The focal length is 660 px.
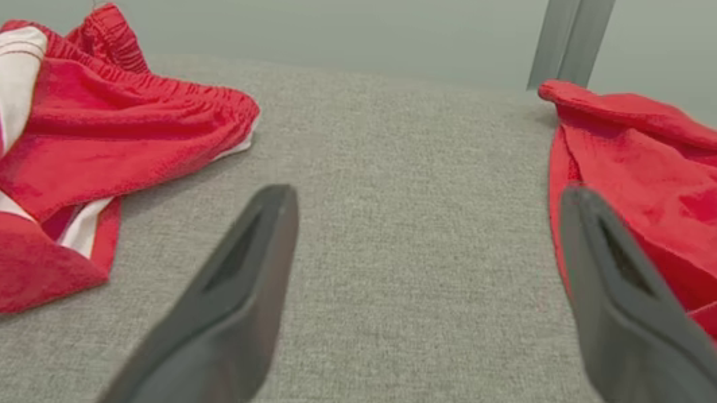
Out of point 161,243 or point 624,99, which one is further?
point 624,99

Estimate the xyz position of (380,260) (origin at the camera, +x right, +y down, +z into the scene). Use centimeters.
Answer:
(1.0, 2.5, 28.2)

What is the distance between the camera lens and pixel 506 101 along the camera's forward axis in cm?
43.5

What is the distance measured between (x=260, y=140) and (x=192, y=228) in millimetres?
80

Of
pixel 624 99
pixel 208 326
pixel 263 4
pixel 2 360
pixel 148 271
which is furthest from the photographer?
pixel 263 4

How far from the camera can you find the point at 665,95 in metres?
0.766

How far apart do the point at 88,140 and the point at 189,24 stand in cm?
48.3

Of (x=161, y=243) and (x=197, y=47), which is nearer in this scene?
(x=161, y=243)

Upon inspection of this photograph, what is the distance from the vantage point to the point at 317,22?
73.4 cm

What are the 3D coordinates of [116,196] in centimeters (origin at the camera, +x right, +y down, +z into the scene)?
(-10.6, -0.3, 29.6)

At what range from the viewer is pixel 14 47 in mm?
287

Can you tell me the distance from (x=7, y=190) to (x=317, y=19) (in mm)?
518

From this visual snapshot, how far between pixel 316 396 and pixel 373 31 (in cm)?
57.5

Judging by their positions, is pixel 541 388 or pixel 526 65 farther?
pixel 526 65

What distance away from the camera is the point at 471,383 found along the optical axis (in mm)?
235

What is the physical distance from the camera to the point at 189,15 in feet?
2.420

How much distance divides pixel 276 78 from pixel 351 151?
109 mm

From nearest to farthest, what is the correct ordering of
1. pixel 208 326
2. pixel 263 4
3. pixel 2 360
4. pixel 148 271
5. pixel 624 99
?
pixel 208 326 → pixel 2 360 → pixel 148 271 → pixel 624 99 → pixel 263 4

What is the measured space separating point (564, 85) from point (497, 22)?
0.342 m

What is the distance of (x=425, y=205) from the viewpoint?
1.040ft

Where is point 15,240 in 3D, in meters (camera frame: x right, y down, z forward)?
(-0.118, 0.013, 0.234)

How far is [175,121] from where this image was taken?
31.2cm

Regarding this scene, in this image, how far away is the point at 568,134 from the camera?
0.385 m
